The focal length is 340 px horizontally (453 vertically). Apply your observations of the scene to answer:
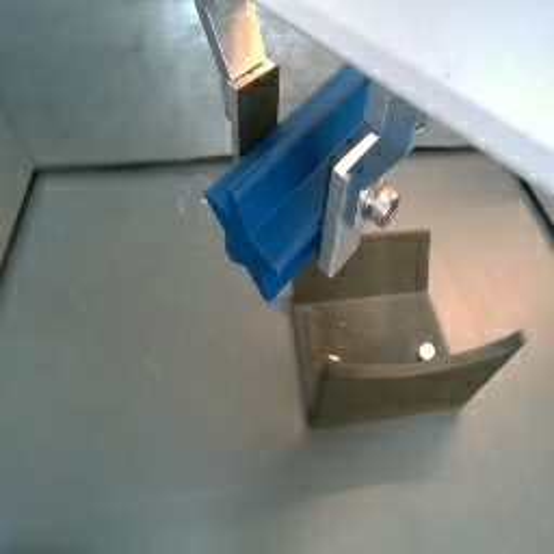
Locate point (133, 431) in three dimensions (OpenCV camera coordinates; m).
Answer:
(-0.097, 0.081, 0.237)

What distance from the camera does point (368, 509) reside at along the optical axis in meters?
0.221

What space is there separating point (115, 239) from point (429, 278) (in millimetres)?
293

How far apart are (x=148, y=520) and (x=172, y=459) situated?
0.030 m

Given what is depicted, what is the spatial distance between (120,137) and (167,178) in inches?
2.25

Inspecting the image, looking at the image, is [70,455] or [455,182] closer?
[70,455]

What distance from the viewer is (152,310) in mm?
283

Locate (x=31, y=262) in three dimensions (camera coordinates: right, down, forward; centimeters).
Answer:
(-21.4, -1.1, 30.0)

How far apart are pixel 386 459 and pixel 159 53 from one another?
13.75 inches

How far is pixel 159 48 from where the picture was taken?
344 mm

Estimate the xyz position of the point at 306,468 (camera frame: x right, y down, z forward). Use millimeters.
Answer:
(25, 97, 231)

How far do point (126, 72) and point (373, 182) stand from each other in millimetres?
325

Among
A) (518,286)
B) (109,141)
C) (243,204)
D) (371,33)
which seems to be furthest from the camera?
(109,141)

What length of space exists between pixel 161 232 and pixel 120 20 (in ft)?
0.554

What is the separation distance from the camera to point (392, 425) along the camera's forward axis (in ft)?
0.811

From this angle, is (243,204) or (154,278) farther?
(154,278)

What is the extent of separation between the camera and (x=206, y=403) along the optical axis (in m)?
0.249

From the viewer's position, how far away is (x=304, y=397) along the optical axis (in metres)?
0.254

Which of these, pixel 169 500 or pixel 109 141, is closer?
pixel 169 500

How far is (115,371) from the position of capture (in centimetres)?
25.7

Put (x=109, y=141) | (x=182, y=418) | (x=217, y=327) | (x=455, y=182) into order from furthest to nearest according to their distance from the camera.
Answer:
(x=455, y=182), (x=109, y=141), (x=217, y=327), (x=182, y=418)

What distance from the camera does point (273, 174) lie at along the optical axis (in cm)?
13.1

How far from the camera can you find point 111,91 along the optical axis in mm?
344
